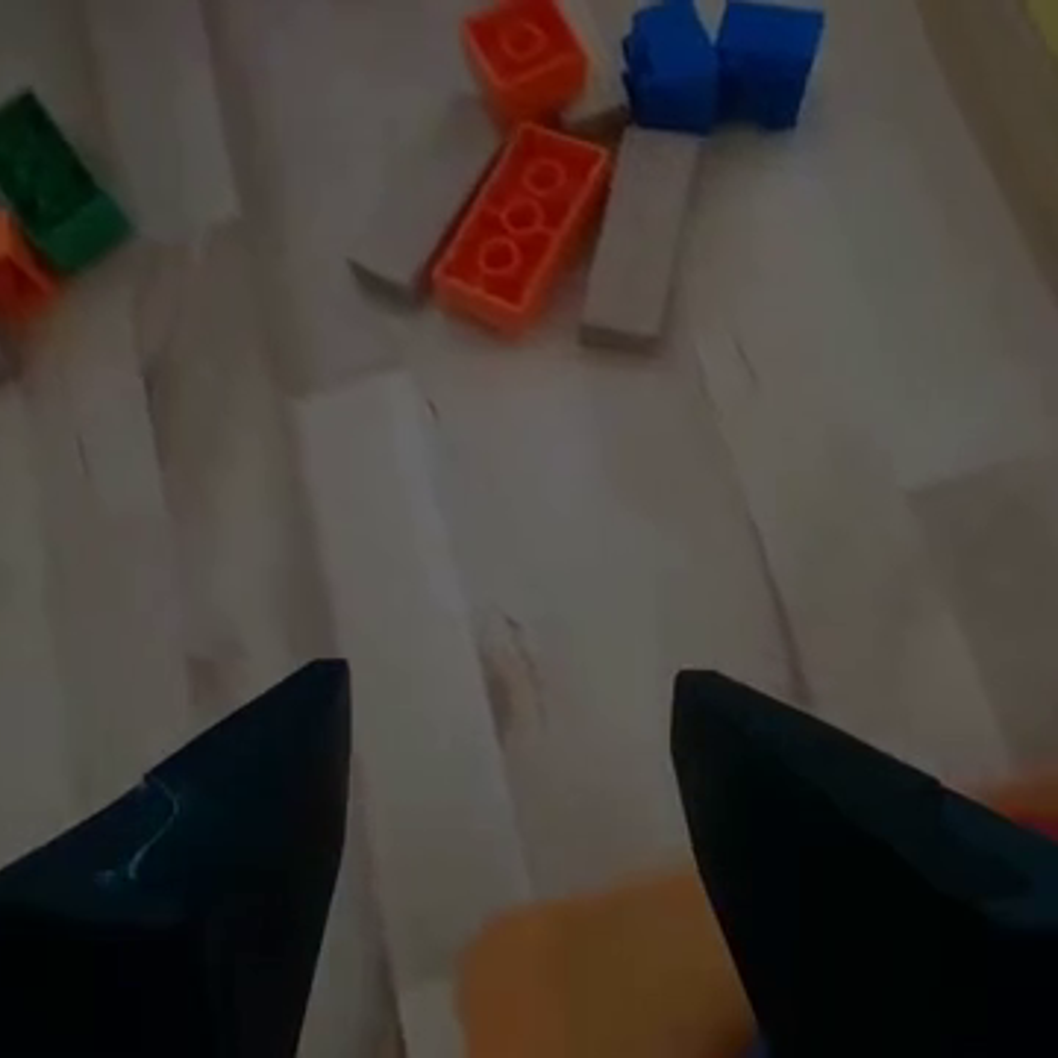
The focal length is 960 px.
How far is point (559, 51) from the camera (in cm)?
30.8
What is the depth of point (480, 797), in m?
0.28
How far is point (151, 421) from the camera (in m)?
0.33
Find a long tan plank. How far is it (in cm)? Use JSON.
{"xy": [421, 636], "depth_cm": 29.7}
